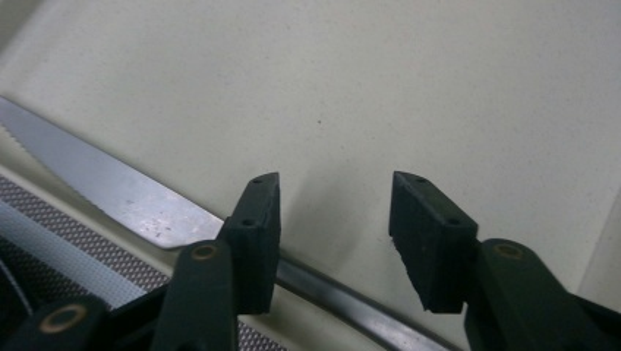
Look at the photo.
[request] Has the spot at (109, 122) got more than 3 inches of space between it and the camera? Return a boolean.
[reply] true
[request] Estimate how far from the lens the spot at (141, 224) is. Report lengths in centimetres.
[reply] 12.7 centimetres
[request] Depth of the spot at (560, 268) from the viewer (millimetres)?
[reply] 130 millimetres
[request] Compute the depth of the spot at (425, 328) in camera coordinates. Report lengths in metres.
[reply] 0.126 metres
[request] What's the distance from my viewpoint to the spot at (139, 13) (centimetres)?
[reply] 14.2 centimetres
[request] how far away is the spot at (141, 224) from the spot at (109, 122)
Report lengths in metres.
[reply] 0.047 metres
